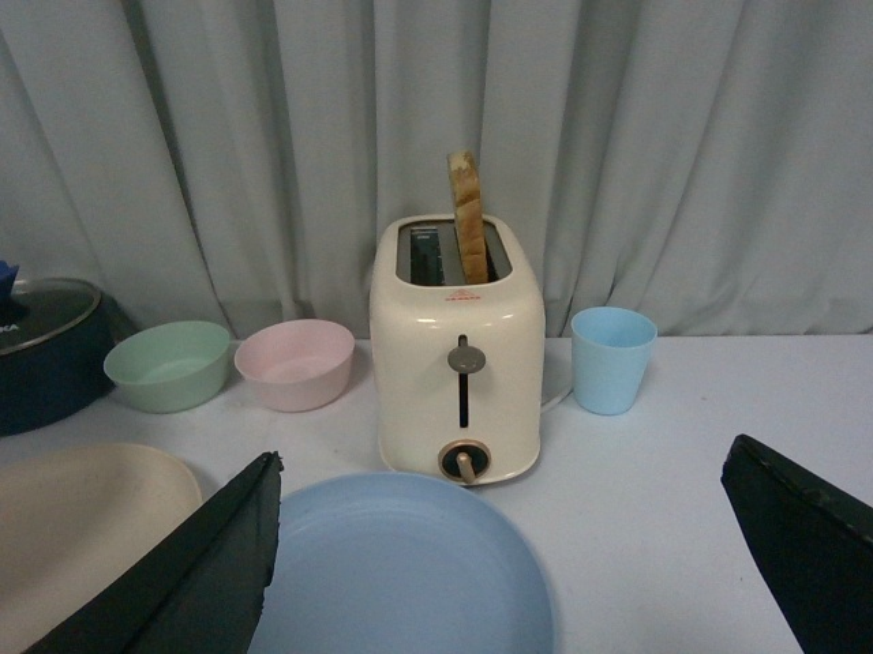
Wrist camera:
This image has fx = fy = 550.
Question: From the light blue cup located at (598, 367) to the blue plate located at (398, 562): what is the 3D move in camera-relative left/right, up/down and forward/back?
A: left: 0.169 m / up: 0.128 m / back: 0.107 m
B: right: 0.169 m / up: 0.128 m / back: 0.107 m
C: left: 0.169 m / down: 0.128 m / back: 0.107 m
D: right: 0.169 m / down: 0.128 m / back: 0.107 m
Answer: C

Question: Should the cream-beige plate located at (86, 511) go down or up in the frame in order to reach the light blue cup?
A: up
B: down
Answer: A

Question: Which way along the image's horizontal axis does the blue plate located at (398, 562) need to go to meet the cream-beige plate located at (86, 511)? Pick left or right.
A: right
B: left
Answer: B

